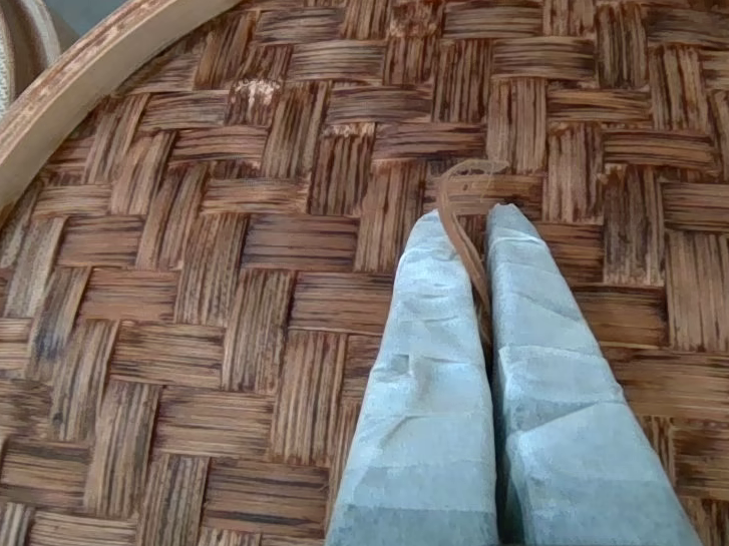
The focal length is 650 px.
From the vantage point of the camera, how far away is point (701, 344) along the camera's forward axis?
0.442ft

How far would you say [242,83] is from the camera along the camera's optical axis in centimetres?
18.0

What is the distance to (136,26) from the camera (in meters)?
0.18

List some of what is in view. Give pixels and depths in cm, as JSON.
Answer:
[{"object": "lid", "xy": [255, 279], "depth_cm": 16.1}, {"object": "thin bamboo loop handle", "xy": [464, 184], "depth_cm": 15.7}]

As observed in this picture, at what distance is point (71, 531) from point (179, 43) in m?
0.13

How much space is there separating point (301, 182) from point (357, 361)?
0.05 metres

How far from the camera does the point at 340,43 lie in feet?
0.58

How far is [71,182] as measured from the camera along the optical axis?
0.18 meters

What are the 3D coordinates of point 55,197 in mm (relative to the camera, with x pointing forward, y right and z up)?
(181, -83, 21)

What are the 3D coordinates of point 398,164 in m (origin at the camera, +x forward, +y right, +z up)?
(0.163, 0.009, 0.027)

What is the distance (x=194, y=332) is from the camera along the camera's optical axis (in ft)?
0.53

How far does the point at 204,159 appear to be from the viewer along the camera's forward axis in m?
0.17

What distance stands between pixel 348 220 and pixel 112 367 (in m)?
0.07

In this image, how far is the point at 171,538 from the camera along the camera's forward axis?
0.481 ft
